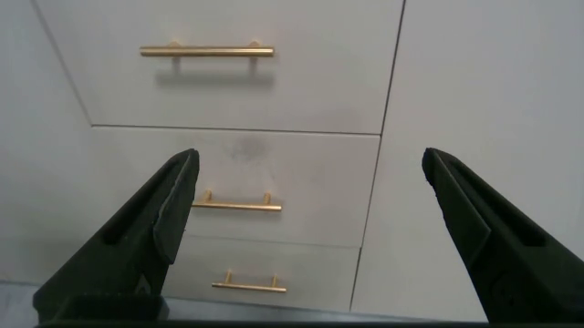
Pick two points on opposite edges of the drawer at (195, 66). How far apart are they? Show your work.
True size ≈ 40.6 cm
Endpoints: (67, 66), (391, 66)
Size in pixels = 391 - 67 = 324 px
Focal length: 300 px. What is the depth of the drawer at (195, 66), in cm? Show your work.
Distance = focal length * true size / size in pixels = 300 * 40.6 / 324 = 37.6 cm
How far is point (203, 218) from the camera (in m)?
0.56
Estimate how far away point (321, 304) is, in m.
0.73
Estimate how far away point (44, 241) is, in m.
0.67
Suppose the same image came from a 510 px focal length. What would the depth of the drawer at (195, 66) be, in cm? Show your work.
Distance = focal length * true size / size in pixels = 510 * 40.6 / 324 = 63.9 cm
